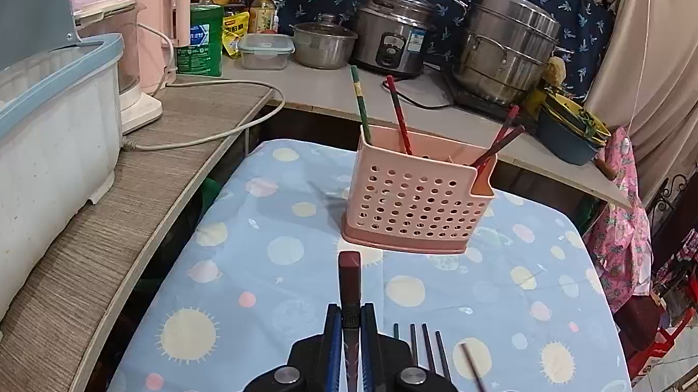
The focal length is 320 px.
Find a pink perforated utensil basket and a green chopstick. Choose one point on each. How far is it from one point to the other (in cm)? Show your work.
Pink perforated utensil basket: pixel (415, 204), depth ≈ 39.1 cm
Green chopstick: pixel (362, 107), depth ≈ 36.9 cm
Offset across the image ≈ 13.3 cm
Depth offset = 39.1 - 36.9 = 2.2 cm
Straight-line distance = √(offset across the image² + depth offset²) = √(13.3² + 2.2²) = 13.5 cm
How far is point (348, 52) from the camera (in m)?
0.837
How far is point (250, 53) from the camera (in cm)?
71.3
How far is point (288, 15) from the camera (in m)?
1.032
